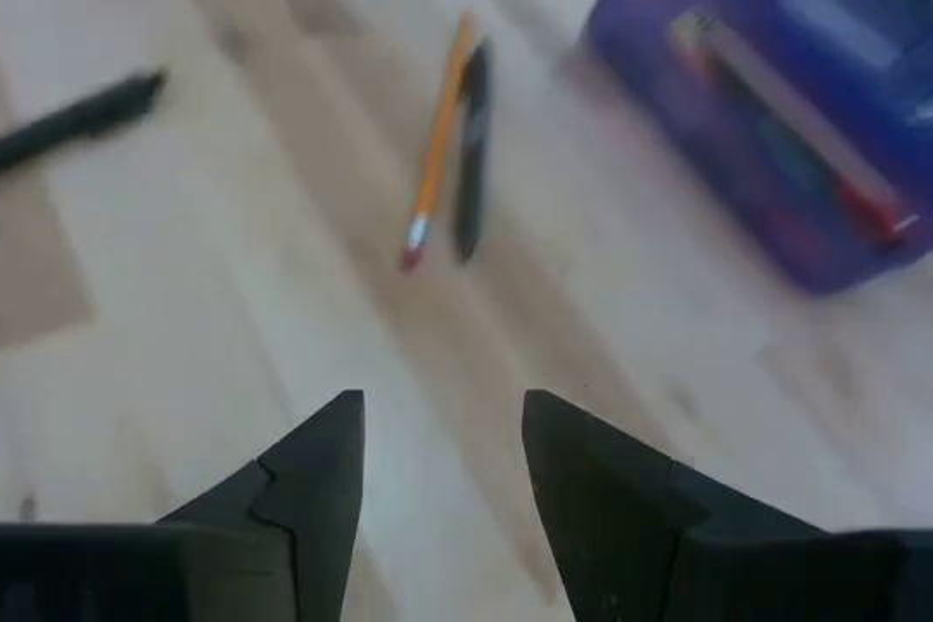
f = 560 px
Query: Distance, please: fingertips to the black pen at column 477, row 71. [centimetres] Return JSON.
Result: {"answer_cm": 23.2}
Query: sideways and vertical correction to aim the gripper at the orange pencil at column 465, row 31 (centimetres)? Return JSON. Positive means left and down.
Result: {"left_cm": -2.9, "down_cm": -9.4}
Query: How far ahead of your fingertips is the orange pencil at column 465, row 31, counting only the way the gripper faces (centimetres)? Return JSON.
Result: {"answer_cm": 24.7}
